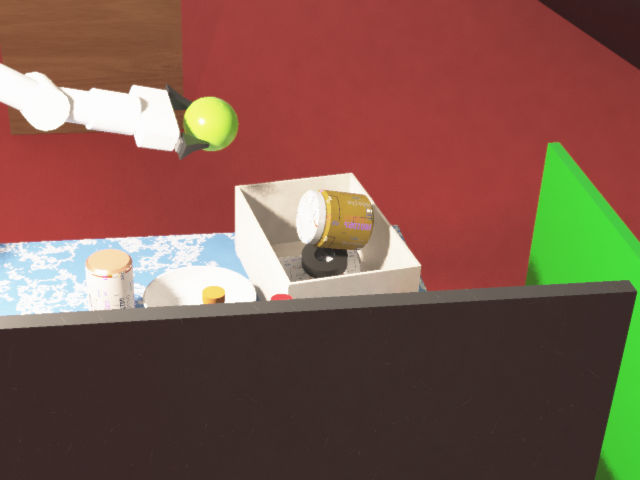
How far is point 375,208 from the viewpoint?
1698mm

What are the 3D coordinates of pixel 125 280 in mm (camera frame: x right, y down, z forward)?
(-275, 57, 1525)

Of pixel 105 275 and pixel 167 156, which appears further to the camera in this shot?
pixel 167 156

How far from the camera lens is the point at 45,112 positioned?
58.99 inches

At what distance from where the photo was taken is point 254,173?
153.37 inches

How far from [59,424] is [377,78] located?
3.877 meters

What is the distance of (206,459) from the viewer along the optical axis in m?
1.023

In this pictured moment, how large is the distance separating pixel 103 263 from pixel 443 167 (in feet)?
8.560

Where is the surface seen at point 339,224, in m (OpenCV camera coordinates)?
(0.029, -0.023, 1.598)

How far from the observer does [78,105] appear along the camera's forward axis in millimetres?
1526

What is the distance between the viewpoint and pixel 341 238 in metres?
1.610

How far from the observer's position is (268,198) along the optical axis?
176.8cm

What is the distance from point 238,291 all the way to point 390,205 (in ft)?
6.973

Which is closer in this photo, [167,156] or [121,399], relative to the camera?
[121,399]

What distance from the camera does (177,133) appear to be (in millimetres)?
1573

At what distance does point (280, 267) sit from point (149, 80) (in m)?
2.668

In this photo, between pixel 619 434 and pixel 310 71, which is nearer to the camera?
pixel 619 434

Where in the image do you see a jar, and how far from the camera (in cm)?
(335, 219), 159.4 cm
